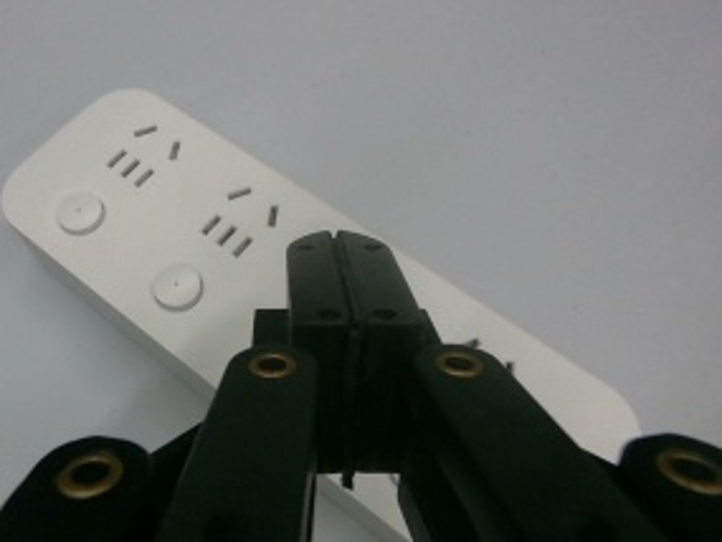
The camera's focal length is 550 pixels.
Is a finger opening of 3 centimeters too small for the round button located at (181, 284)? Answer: No.
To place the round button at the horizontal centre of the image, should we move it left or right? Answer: Right.
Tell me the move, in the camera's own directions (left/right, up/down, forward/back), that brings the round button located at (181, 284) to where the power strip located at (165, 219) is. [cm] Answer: Left by 0.7 centimeters, up by 2.1 centimeters, forward by 1.1 centimeters.
